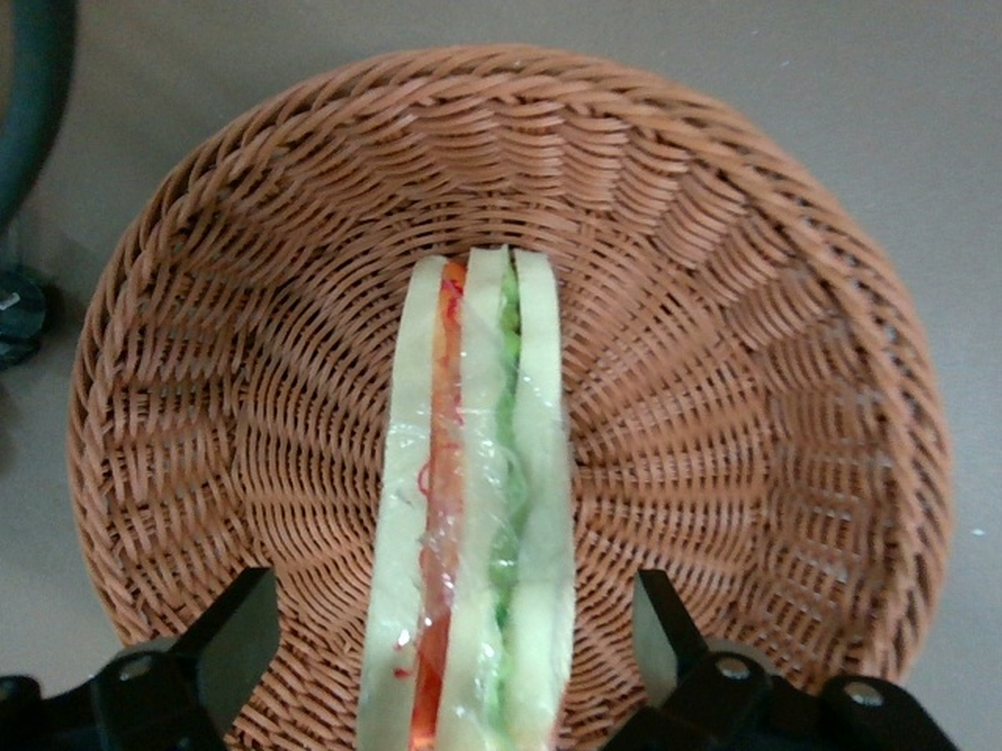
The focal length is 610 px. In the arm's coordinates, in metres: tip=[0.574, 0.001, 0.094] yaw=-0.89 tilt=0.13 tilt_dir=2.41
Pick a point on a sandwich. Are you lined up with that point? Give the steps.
Sandwich: pixel (468, 517)
Spot straight below the gripper: (460, 577)
Gap right in the image: about 0.004 m
Gap up in the image: about 0.020 m
Image right, in the arm's axes = (cos(yaw), sin(yaw)) = (cos(-0.89), sin(-0.89)) = (0.629, -0.777)
Image up, in the arm's axes = (-sin(yaw), cos(yaw)) = (0.777, 0.629)
Move = gap right * image right + gap up * image up = 0.004 * (0.629, -0.777) + 0.020 * (0.777, 0.629) = (0.018, 0.009) m
Goal = tip + move = (0.574, 0.001) + (0.018, 0.009) = (0.592, 0.010) m
Length of the move = sqrt(0.018^2 + 0.009^2) = 0.02012 m
Lined up (within 0.02 m)? 0.02012 >= 0.02, so no
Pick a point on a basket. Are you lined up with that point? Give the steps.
Basket: pixel (752, 313)
Spot straight below the gripper: (460, 577)
Gap right in the image: about 0.089 m
Gap up in the image: about 0.066 m
Image right, in the arm's axes = (cos(yaw), sin(yaw)) = (cos(-0.89), sin(-0.89)) = (0.629, -0.777)
Image up, in the arm's axes = (-sin(yaw), cos(yaw)) = (0.777, 0.629)
Move = gap right * image right + gap up * image up = 0.089 * (0.629, -0.777) + 0.066 * (0.777, 0.629) = (0.107, -0.028) m
Goal = tip + move = (0.574, 0.001) + (0.107, -0.028) = (0.681, -0.027) m
Length of the move = sqrt(0.107^2 + (-0.028)^2) = 0.111 m
Lined up (within 0.02 m)? 0.111 >= 0.02, so no
